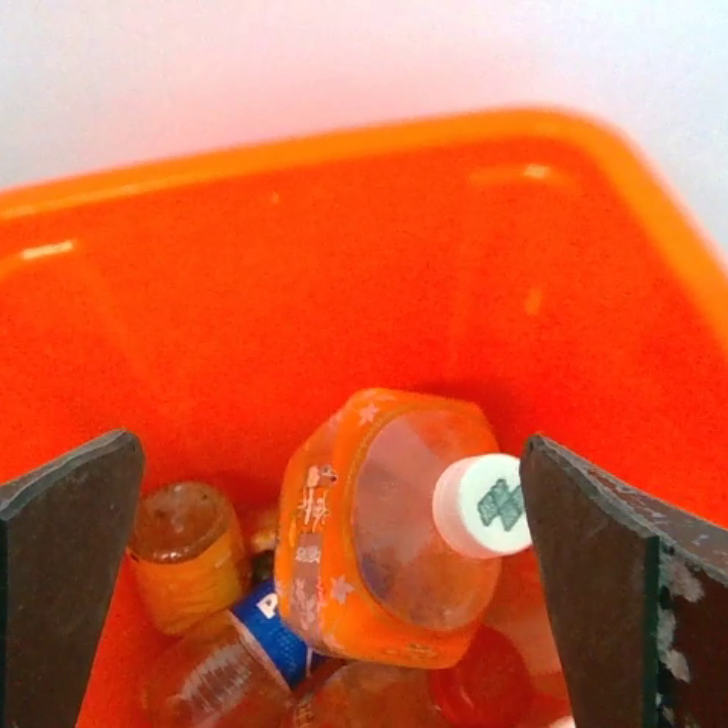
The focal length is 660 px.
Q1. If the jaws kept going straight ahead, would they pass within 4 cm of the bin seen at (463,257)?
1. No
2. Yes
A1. 1

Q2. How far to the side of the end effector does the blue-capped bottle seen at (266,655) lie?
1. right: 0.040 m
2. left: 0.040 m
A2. 2

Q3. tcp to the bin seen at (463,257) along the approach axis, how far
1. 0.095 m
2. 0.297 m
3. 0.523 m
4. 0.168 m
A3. 4

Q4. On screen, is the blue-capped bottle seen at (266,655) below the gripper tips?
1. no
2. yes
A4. 2

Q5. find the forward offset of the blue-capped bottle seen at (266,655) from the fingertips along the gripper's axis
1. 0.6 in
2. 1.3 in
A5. 1

